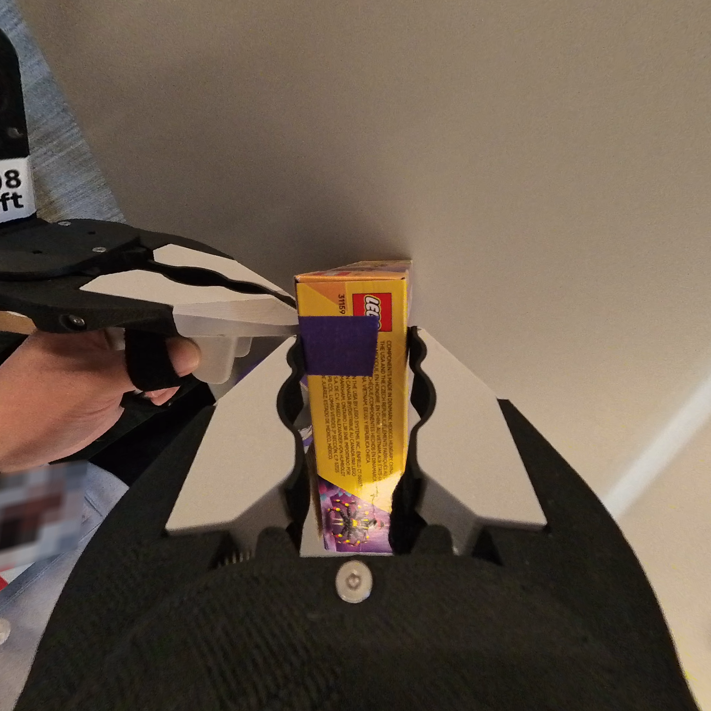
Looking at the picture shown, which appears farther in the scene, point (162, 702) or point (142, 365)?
point (142, 365)

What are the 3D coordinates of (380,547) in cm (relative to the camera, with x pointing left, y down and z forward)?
(-1.3, 9.6, 15.4)

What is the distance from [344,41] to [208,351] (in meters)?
0.232

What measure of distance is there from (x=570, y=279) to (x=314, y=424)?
228 millimetres

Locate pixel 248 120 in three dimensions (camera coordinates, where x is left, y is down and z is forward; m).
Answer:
(0.083, -0.181, 0.250)

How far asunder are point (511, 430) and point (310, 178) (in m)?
0.248

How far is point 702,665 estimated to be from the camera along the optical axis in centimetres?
33.6

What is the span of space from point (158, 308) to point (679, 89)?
0.325m

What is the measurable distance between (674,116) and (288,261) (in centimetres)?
28.2

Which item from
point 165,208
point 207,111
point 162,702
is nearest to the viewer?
point 162,702

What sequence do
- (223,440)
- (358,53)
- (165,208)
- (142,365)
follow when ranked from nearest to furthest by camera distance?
(223,440)
(142,365)
(358,53)
(165,208)

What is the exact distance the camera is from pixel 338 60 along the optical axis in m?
0.227

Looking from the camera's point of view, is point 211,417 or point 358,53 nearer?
point 211,417

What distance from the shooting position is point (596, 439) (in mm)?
279

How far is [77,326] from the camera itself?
133mm

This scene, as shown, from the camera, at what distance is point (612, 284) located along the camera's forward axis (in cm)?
23.8

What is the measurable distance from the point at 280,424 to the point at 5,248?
6.49 inches

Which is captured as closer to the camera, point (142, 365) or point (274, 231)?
point (142, 365)

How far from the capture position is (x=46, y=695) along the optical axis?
0.136 ft

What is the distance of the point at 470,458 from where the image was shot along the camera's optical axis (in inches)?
2.93

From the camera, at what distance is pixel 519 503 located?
0.064 metres

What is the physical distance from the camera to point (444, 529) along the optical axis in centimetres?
5.9

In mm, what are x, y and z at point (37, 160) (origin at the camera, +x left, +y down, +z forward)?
(1076, -654, 1099)
